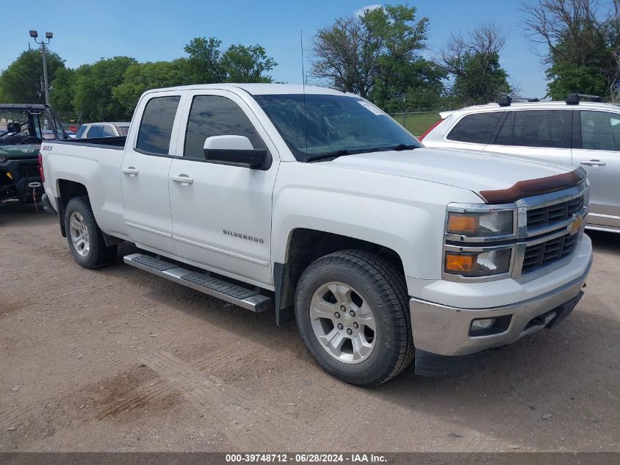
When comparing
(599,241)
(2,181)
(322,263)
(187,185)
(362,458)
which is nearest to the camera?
(362,458)

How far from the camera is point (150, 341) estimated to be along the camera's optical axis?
4.34 meters

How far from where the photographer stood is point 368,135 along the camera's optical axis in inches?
173

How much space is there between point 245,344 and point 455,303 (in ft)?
6.37

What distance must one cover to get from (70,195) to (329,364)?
4357 mm

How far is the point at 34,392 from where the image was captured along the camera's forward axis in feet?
11.8

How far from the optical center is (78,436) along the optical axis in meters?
3.12

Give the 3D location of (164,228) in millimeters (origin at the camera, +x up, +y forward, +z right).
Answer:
(39, 4761, -1283)

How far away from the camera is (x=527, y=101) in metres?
7.64

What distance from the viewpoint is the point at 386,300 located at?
319cm

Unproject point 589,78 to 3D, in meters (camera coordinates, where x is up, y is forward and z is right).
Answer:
(8.57, 30.07, 15.61)

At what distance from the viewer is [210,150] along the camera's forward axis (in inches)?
145

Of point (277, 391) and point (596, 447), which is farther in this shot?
point (277, 391)

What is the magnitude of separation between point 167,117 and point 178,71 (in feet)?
168

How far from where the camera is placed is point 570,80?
30.1 m

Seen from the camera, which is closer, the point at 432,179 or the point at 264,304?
the point at 432,179

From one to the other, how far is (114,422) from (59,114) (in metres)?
60.6

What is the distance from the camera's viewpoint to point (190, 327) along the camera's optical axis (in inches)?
181

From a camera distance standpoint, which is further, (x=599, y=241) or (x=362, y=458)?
(x=599, y=241)

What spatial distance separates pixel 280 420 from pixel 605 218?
522cm

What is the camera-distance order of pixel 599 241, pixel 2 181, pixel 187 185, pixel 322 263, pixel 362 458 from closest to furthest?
pixel 362 458 → pixel 322 263 → pixel 187 185 → pixel 599 241 → pixel 2 181

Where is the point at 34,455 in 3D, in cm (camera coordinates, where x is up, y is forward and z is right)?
(-123, 297, -152)

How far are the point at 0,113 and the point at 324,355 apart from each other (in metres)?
9.10
